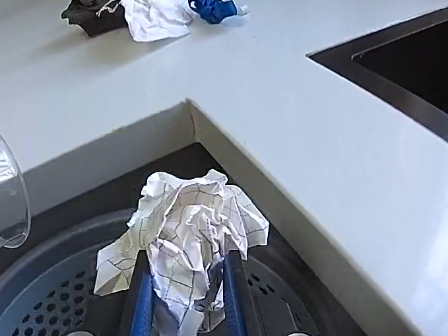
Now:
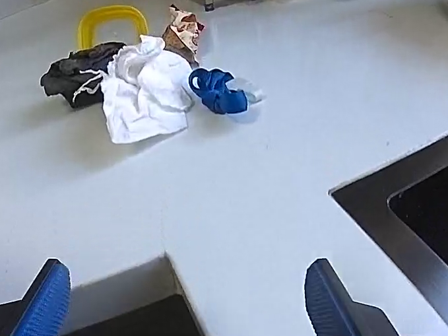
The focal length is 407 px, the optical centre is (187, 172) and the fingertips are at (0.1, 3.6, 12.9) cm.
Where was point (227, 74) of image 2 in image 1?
out of view
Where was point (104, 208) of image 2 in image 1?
[130, 84]
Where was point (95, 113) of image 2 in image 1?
[110, 36]
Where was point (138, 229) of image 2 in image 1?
[160, 92]
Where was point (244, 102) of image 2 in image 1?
[235, 9]
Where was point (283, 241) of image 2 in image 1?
[276, 84]
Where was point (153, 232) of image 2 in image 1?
[174, 92]
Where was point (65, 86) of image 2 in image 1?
[85, 15]
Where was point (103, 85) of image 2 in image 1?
[123, 2]
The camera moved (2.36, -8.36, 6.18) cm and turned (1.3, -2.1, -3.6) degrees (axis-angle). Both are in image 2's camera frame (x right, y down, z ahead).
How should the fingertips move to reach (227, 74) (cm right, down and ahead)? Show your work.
Same point in image 1: out of view, so can't triangulate
Estimated depth ~ 31.5 cm
Right of the camera ~ 3.2 cm
Down from the camera ~ -7.8 cm
Offset = (right, down, depth) - fingertips = (3.2, -7.8, 31.5) - (0.1, 3.6, 12.9) = (3.1, -11.4, 18.6) cm
Is that point where the fingertips would close? no
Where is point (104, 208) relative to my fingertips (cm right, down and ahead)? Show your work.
Same point in image 1: (130, 84)
Lens distortion: small
Corrected for the turn = (130, 84) rotated by (-1.3, 2.1, 3.6) degrees = (151, 91)
Shift in y = 91 - 208 = -117 px
Pixels from centre = 91 - 172 = -81 px
Depth = (focal length * move down - pixels from centre * move ahead) / shift = (407 * (-8.36) - (-81) * 6.18) / (-117) = (-3402.52 - (-500.58)) / (-117) = -2901.94 / (-117) = 24.8 cm
Right of the camera = (x - centre x) * depth / focal length = (104 - 187) * 24.8 / 407 = -5.1 cm
Down from the camera = (y - centre y) * depth / focal length = (208 - 172) * 24.8 / 407 = 2.2 cm
Offset = (right, down, depth) - fingertips = (-5.1, 2.2, 24.8) - (0.1, 3.6, 12.9) = (-5.2, -1.4, 11.9) cm
Is that point where the fingertips would close? no
